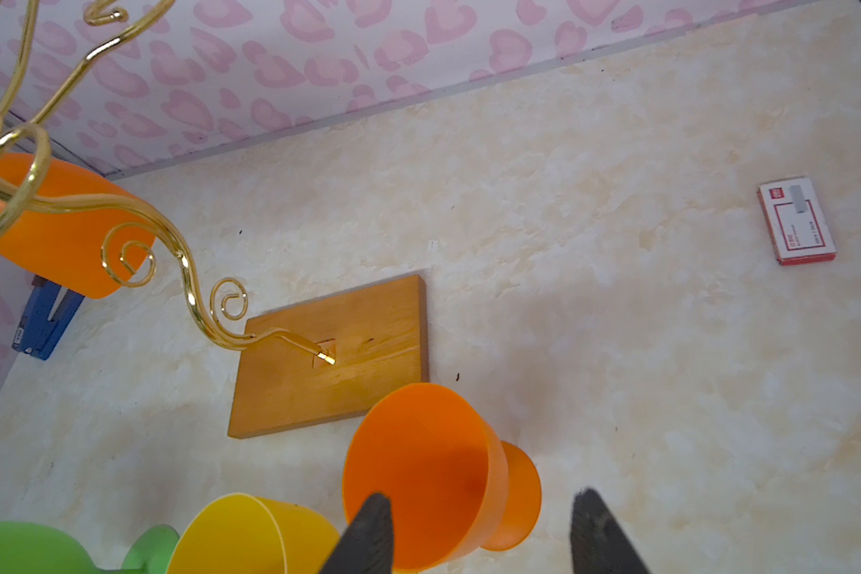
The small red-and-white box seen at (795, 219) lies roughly 0.40 m from the fingertips.
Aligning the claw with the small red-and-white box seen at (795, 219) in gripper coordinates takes 0.27 m right and 0.06 m down.
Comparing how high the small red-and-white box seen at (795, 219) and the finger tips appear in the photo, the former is higher.
